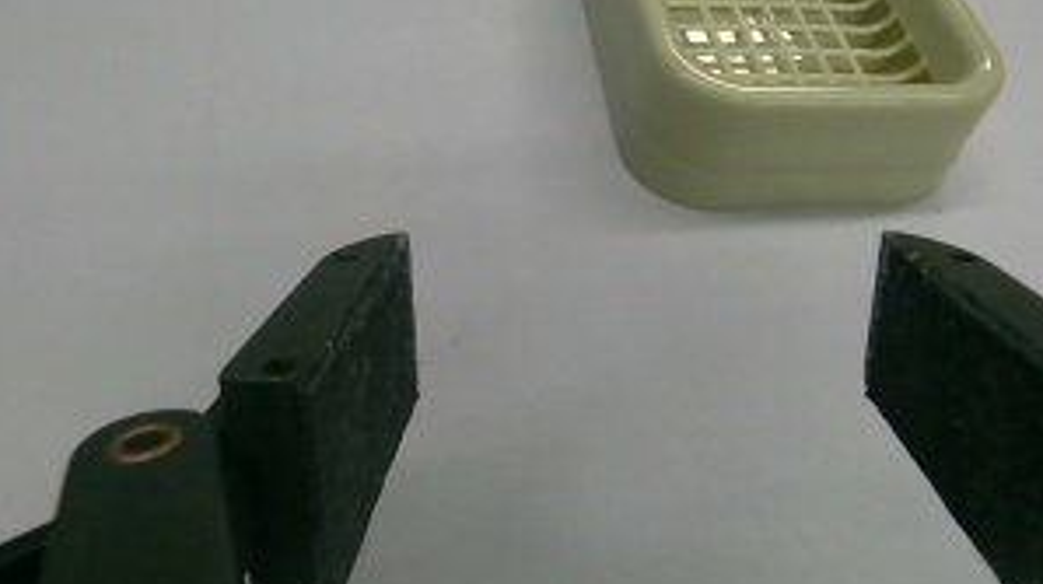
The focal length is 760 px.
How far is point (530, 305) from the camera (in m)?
0.159
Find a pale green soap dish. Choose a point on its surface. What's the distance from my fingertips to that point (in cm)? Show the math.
Where the fingertips would meet: at (628, 292), depth ≈ 11.4 cm
Pale green soap dish: at (796, 57), depth ≈ 19.3 cm
Ahead = object depth − fingertip depth = 19.3 − 11.4 = 7.9 cm
Right of the fingertips ≈ 5.0 cm
Down from the fingertips ≈ -5.4 cm
Total distance = √(ahead² + right² + down²) = √(7.9² + 5.0² + (-5.4)²) = 10.8 cm
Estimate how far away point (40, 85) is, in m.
0.181
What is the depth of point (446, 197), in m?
0.173
